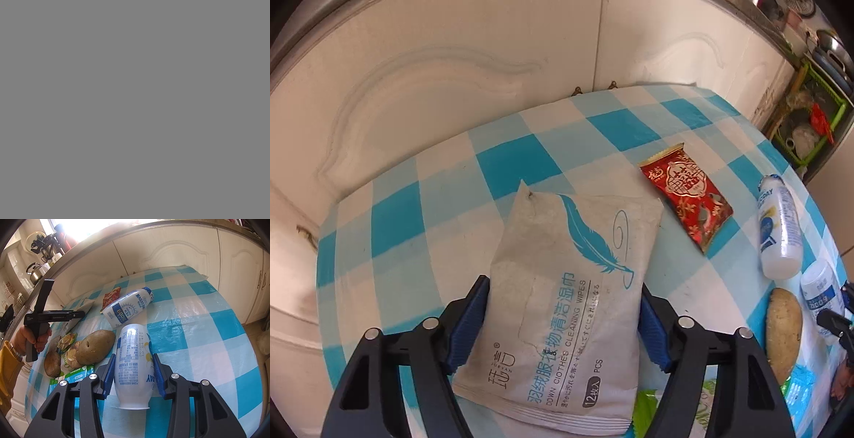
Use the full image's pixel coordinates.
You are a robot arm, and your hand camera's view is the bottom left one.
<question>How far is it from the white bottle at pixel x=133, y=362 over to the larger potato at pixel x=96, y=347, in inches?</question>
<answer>3.3 inches or so.</answer>
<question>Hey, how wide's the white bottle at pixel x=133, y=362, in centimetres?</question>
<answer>Probably around 3.8 centimetres.</answer>
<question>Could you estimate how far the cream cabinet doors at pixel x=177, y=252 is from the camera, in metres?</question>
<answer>Around 0.270 metres.</answer>
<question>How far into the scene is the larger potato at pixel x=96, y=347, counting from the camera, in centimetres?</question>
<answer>Looks like 14.9 centimetres.</answer>
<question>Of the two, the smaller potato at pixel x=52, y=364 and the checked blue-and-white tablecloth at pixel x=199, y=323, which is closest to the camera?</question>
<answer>The checked blue-and-white tablecloth is closer to the camera.</answer>
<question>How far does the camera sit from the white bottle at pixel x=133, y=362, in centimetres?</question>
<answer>9.0 centimetres, roughly.</answer>
